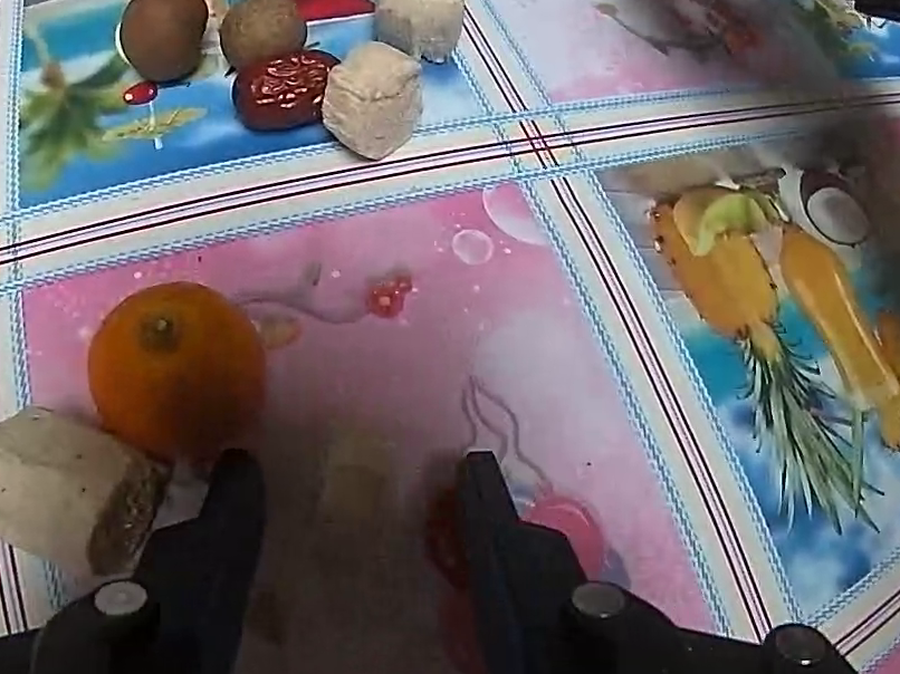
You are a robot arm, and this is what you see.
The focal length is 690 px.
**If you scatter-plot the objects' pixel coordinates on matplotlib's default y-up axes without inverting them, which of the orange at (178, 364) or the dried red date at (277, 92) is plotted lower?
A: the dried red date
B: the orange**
A

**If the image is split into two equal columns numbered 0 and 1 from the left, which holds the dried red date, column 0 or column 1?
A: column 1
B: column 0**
B

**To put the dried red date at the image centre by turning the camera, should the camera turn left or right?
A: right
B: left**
B

